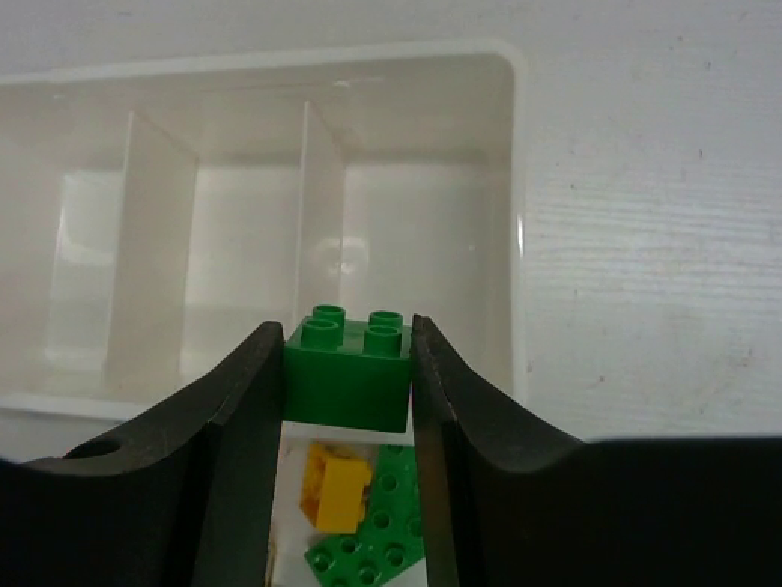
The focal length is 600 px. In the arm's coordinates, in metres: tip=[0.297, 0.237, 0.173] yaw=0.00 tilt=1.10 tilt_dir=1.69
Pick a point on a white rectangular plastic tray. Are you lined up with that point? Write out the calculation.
White rectangular plastic tray: pixel (101, 225)
Going straight down, the gripper lands at: (349, 332)
Offset right in the picture: about -0.189 m
Offset up in the picture: about 0.079 m
Picture right, in the arm's axes = (cos(yaw), sin(yaw)) = (cos(0.00), sin(0.00)) = (1.000, 0.000)
Picture up, in the arm's axes = (-sin(yaw), cos(yaw)) = (0.000, 1.000)
Move = offset right * picture right + offset up * picture up = -0.189 * (1.000, 0.000) + 0.079 * (0.000, 1.000) = (-0.189, 0.079) m
Goal = tip + move = (0.297, 0.237) + (-0.189, 0.079) = (0.108, 0.316) m
Length of the move = sqrt((-0.189)^2 + 0.079^2) = 0.205 m
Lined up (within 0.02 m)? 0.205 >= 0.02, so no
